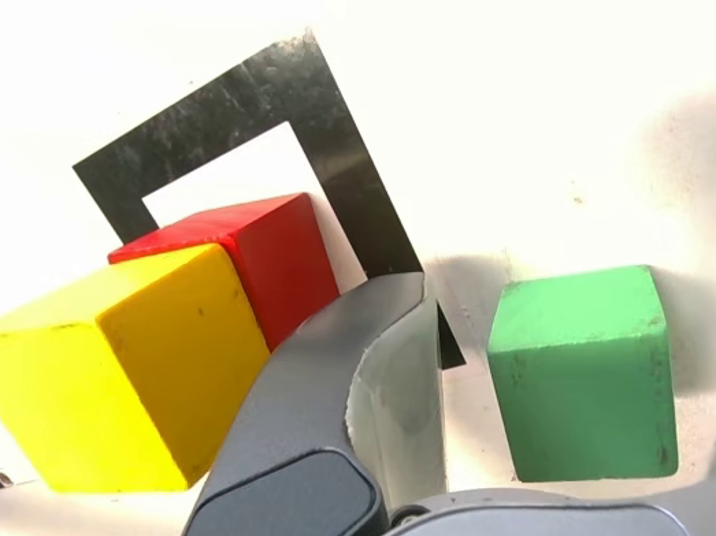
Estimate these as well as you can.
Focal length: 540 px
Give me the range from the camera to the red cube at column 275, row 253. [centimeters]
It's roughly 14.1 cm from the lens.
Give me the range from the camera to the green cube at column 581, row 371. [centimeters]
It's roughly 11.7 cm from the lens.
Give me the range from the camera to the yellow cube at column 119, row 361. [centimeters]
It's roughly 9.5 cm from the lens.
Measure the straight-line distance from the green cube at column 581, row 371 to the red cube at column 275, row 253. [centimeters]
It comes to 8.3 cm.
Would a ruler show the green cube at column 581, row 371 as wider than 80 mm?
No.
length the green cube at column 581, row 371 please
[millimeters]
55 mm or so.
